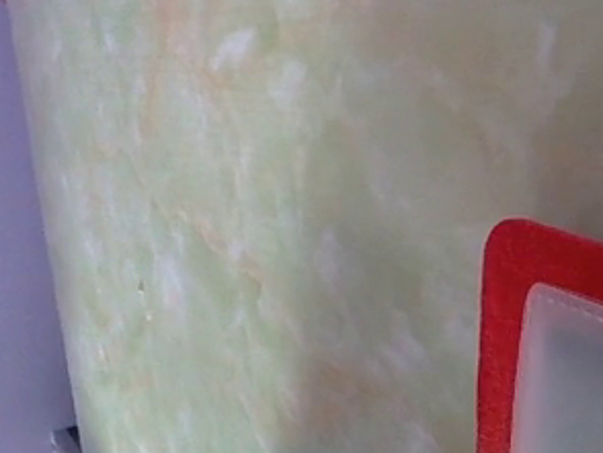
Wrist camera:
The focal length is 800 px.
[INFO] lens-to-pixel 83,355 distance: 46.7cm
[INFO] pixel 542,429 depth (from camera): 11.8cm
[INFO] pixel 15,380 camera distance: 59.6cm
[INFO] sensor-to-pixel 124,359 distance: 37.8cm
[INFO] pixel 124,359 to pixel 83,355 straight line: 9.8cm
[INFO] viewer distance to pixel 300,312: 20.0cm
